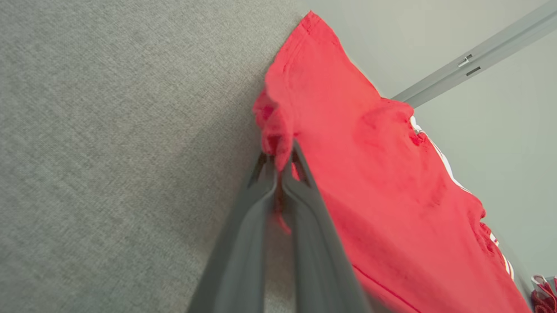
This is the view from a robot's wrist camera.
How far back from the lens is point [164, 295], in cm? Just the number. 12.4
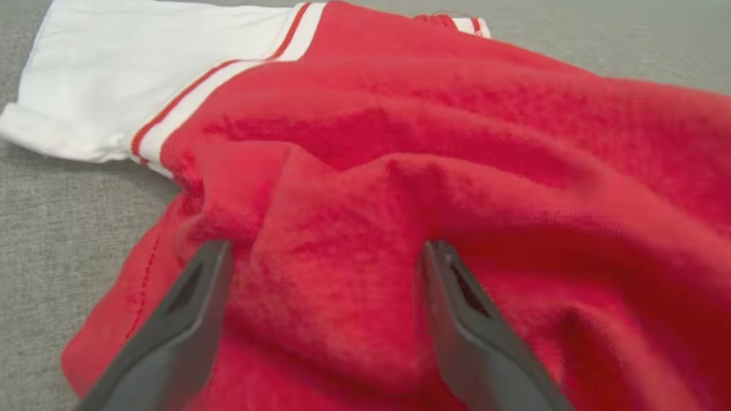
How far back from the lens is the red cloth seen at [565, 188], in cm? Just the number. 11.1
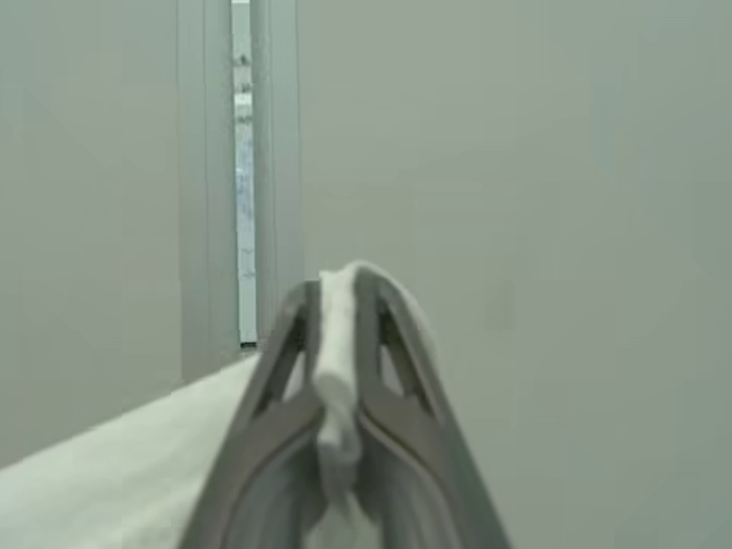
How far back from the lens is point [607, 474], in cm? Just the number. 51.2
